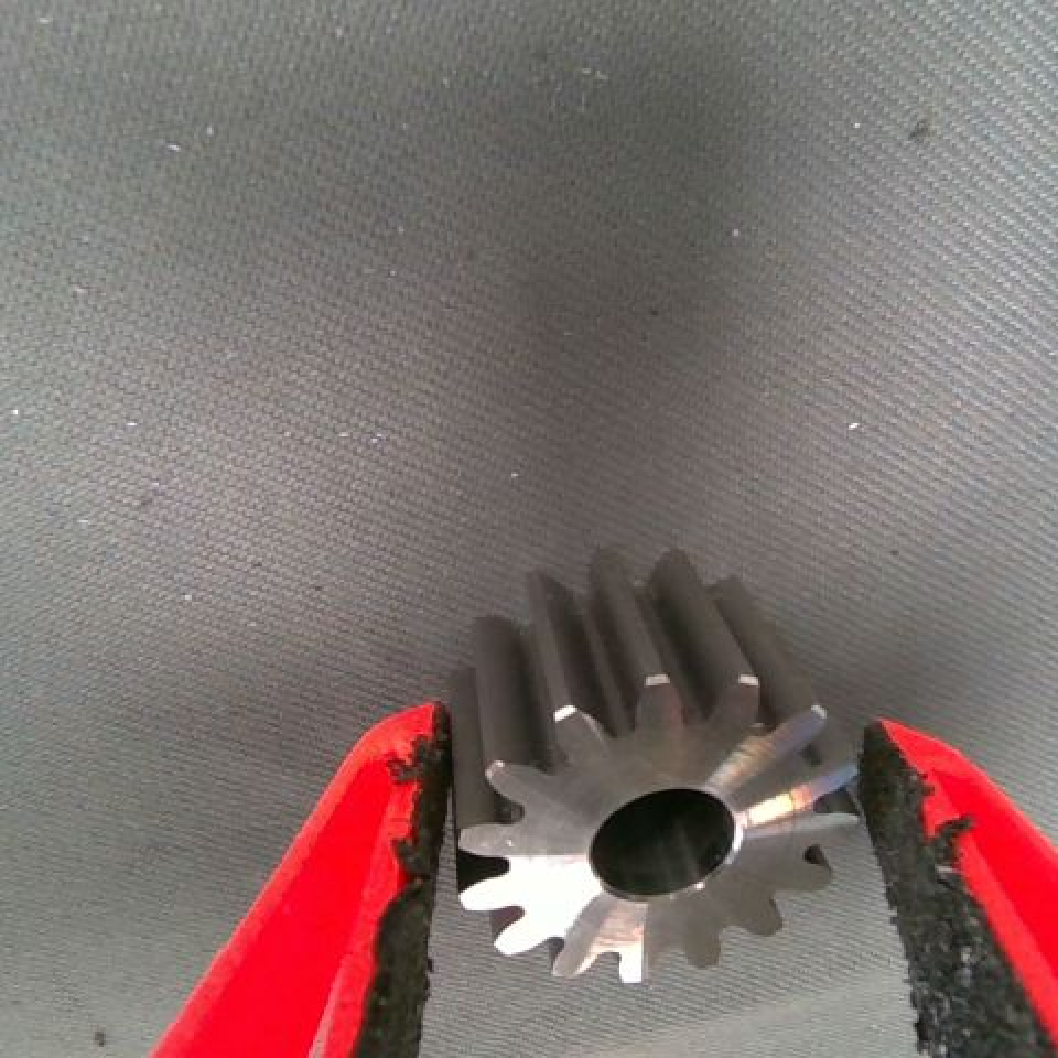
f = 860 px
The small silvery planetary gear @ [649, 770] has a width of 39 mm.
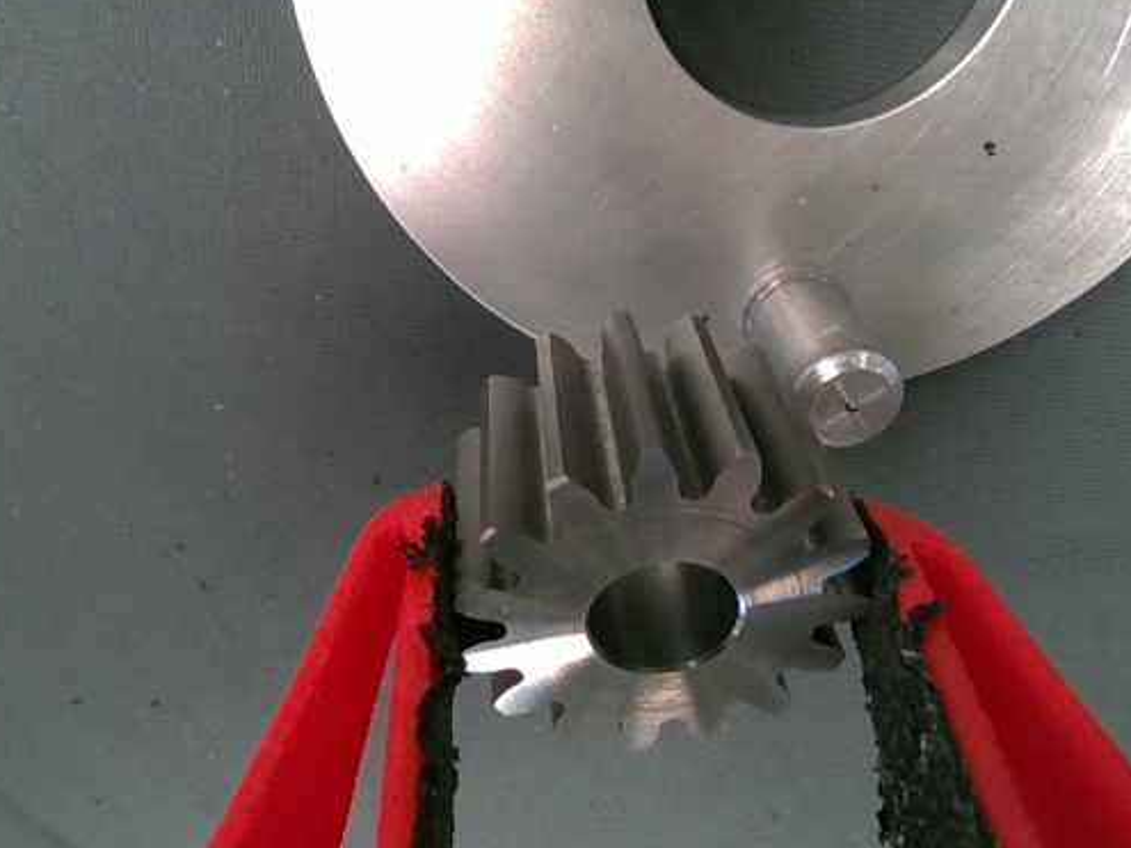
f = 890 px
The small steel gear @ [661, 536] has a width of 38 mm.
